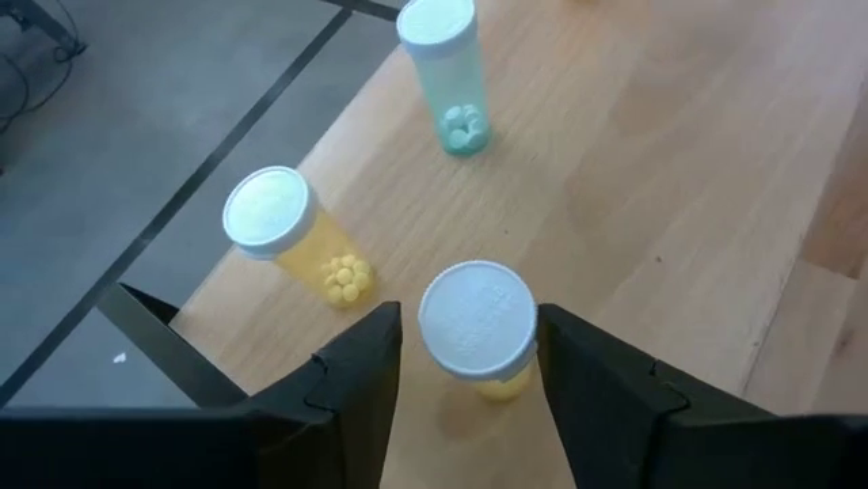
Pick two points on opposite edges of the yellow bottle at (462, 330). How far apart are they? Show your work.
Real size ≈ 2.5 cm
Edges: (421, 330), (535, 330)
Size in the image = 535 - 421 = 114 px
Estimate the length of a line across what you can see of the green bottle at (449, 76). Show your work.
Real size ≈ 2.5 cm
Edges: (419, 80), (483, 73)
Size in the image = √((483 - 419)² + (80 - 73)²) = 64 px
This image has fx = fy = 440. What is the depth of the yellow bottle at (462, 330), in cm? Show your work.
Depth = focal length × real size / size in the image = 440 × 2.5 / 114 = 9.6 cm
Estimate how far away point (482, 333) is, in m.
0.095
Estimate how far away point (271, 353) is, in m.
0.170
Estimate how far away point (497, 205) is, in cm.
17.6
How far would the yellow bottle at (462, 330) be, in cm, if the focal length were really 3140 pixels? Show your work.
Depth = focal length × real size / size in the image = 3140 × 2.5 / 114 = 68.9 cm
